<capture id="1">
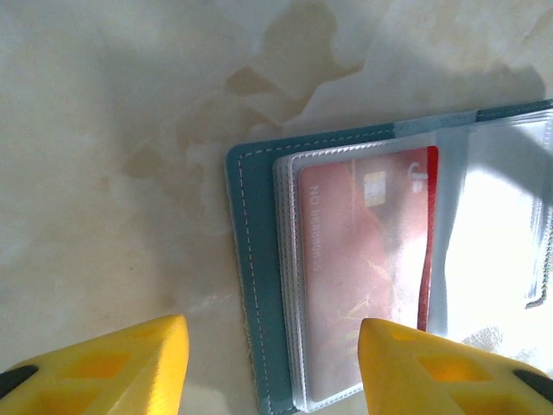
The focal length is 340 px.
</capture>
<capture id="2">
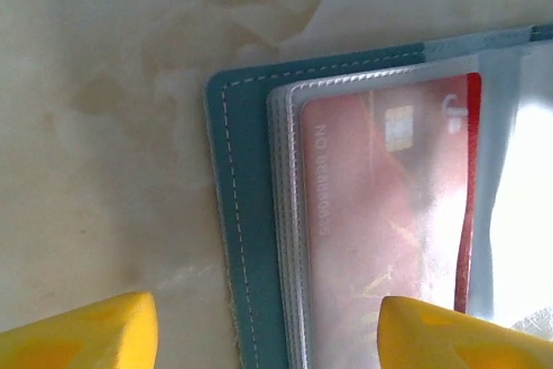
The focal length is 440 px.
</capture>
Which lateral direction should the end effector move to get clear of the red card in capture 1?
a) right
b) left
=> b)
